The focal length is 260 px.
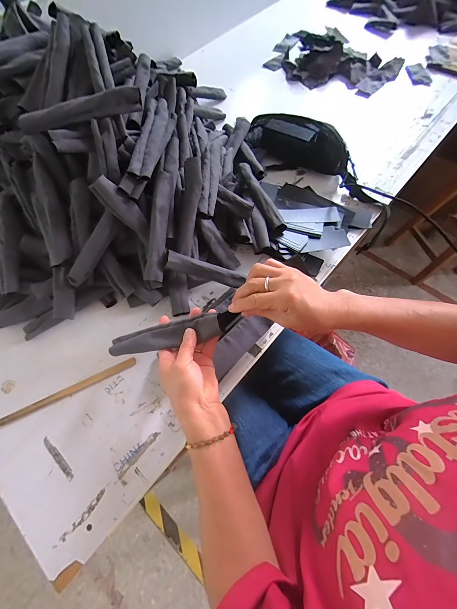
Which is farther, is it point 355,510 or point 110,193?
point 110,193

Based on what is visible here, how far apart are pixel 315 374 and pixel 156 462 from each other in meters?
0.319

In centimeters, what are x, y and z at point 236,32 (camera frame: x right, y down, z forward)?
(2.6, -110.1, 102.7)

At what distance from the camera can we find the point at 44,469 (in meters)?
0.402

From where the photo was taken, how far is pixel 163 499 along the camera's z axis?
40.48 inches

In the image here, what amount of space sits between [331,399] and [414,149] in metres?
0.726

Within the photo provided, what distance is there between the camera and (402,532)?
0.684 feet

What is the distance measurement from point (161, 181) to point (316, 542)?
508 mm

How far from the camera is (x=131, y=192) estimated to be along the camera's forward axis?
0.416m

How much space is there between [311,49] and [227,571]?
1278mm

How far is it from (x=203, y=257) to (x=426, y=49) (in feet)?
4.038

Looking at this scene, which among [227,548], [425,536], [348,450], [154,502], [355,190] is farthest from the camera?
[154,502]

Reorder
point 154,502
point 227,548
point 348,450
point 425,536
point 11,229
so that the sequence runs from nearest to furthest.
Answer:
point 425,536 → point 227,548 → point 348,450 → point 11,229 → point 154,502

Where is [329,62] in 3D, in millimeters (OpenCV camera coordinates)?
(320, -785, 843)

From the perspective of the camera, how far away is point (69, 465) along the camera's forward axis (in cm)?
40.5

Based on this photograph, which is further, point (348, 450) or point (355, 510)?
point (348, 450)

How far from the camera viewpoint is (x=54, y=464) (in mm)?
404

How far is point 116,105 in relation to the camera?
1.290ft

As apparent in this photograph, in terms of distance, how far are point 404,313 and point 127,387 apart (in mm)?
443

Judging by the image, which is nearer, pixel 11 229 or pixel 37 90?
pixel 37 90

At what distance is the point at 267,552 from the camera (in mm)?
291

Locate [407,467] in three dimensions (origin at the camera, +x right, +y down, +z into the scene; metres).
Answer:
(0.158, 0.145, 0.247)

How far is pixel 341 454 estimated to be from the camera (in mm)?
323
